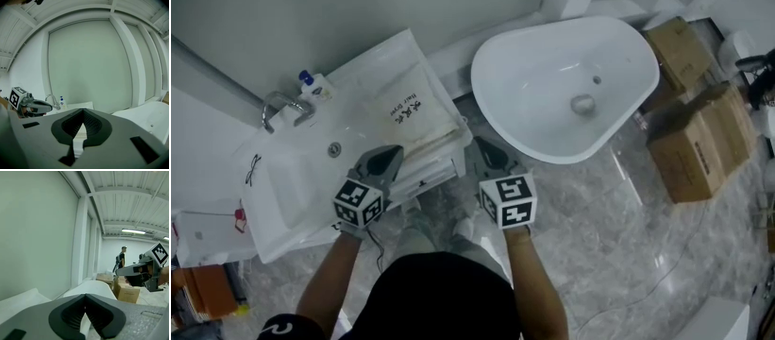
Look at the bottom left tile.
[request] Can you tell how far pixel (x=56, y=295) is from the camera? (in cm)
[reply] Roughly 82.8 centimetres.
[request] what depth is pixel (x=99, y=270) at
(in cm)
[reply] Roughly 418.2 centimetres.
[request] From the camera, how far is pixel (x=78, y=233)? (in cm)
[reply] Estimated at 125.7 centimetres.
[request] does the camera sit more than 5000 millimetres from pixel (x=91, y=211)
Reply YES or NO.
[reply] NO
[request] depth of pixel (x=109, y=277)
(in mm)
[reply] It's roughly 1918 millimetres from the lens.
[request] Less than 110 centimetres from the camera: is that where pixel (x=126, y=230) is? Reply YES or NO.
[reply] NO
